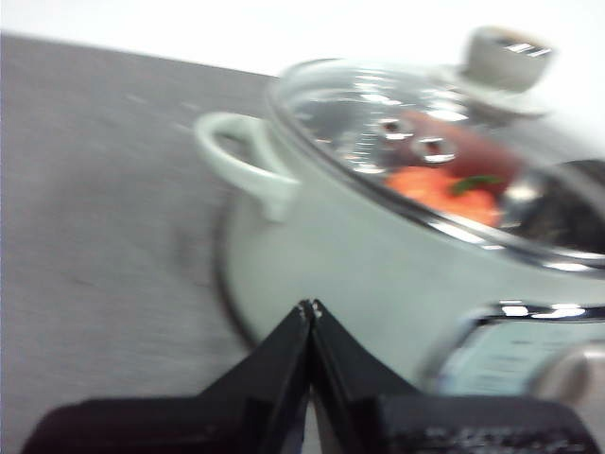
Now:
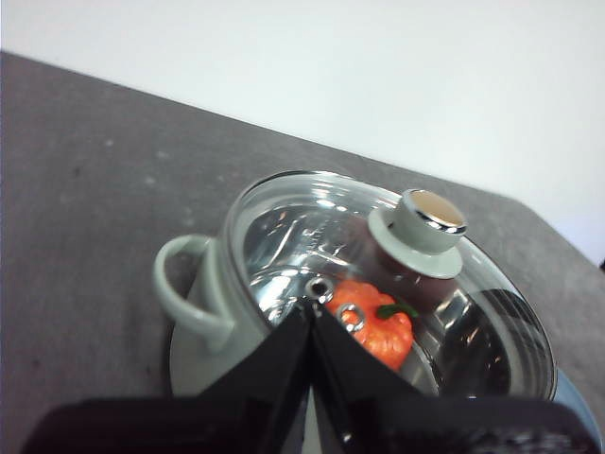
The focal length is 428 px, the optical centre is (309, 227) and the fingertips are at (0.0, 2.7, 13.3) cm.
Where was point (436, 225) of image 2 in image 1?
[520, 51]
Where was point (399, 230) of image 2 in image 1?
[477, 71]
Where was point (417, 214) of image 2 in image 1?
[496, 43]
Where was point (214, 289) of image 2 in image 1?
[267, 155]
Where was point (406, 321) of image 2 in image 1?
[485, 196]
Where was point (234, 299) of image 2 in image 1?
[294, 154]
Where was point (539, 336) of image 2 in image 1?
out of view
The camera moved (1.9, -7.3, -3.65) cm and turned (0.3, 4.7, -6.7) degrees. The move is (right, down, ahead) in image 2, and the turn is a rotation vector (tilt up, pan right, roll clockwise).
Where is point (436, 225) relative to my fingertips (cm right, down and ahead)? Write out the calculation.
In image 1: (520, 51)
Lens distortion: small
Corrected for the turn = (520, 51) rotated by (-0.3, -4.7, 6.7) degrees = (496, 83)
Parallax in y = 83 − 225 = -142 px
Pixels from centre = 83 − 227 = -144 px
Depth = (focal length × move down − pixels from centre × move ahead) / parallax = (428 × (-7.3) − (-144) × (-3.65)) / (-142) = (-3124.4 − 525.6) / (-142) = -3650 / (-142) = 25.7 cm
Right of the camera = (x − centre x) × depth / focal length = (436 − 309) × 25.7 / 428 = 7.6 cm
Down from the camera = (y − centre y) × depth / focal length = (225 − 227) × 25.7 / 428 = -0.1 cm
Offset = (right, down, depth) − fingertips = (7.6, -0.1, 25.7) − (0.0, 2.7, 13.3) = (7.6, -2.8, 12.4) cm
Between the fingers? no
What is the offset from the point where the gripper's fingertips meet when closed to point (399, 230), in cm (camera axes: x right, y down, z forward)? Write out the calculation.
In image 1: (477, 71)
Lens distortion: small
Corrected for the turn = (477, 71) rotated by (-0.3, -4.7, 6.7) degrees = (454, 96)
Parallax in y = 96 − 230 = -134 px
Pixels from centre = 96 − 227 = -131 px
Depth = (focal length × move down − pixels from centre × move ahead) / parallax = (428 × (-7.3) − (-131) × (-3.65)) / (-134) = (-3124.4 − 478.15) / (-134) = -3602.55 / (-134) = 26.9 cm
Right of the camera = (x − centre x) × depth / focal length = (399 − 309) × 26.9 / 428 = 5.7 cm
Down from the camera = (y − centre y) × depth / focal length = (230 − 227) × 26.9 / 428 = 0.2 cm
Offset = (right, down, depth) − fingertips = (5.7, 0.2, 26.9) − (0.0, 2.7, 13.3) = (5.7, -2.5, 13.6) cm
Between the fingers? no
